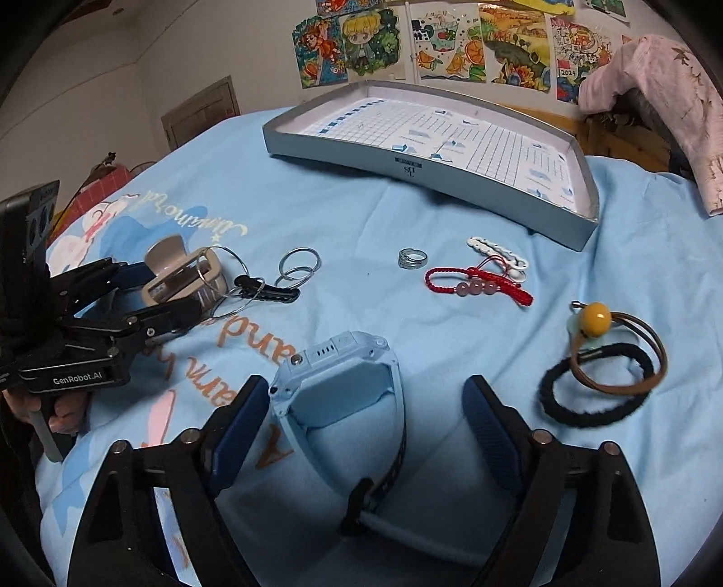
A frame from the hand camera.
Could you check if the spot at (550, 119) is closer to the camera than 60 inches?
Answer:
Yes.
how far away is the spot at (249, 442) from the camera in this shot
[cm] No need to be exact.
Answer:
9 centimeters.
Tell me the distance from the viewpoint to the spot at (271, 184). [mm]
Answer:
265 millimeters.
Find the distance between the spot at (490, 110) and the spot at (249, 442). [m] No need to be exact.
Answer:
0.46 meters.
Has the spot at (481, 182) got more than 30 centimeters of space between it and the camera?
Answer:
No.
